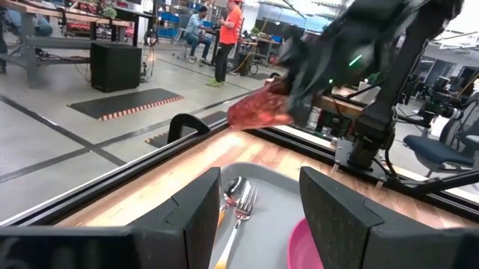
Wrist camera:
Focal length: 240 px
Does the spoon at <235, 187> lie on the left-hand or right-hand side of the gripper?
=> Left
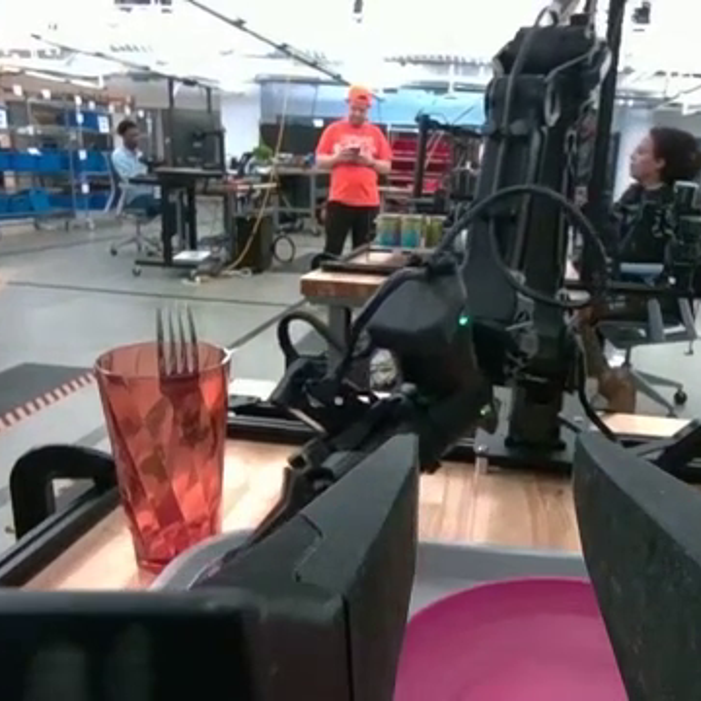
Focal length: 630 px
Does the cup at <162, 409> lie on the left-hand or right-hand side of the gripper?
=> Left
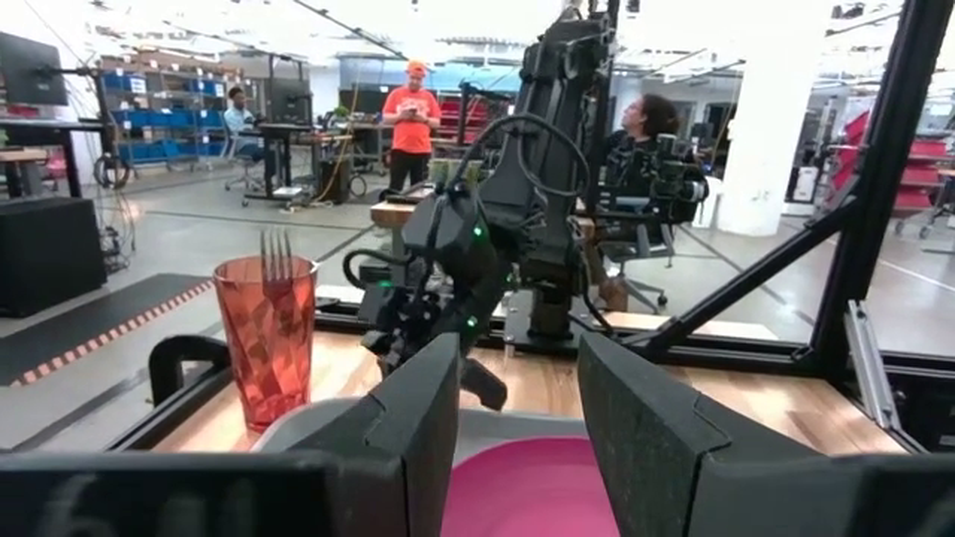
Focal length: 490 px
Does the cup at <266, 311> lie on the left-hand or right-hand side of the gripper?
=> Left
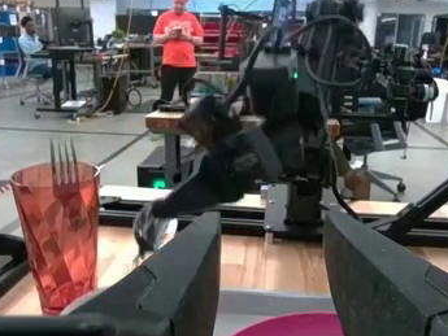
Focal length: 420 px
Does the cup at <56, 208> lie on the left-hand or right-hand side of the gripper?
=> Left
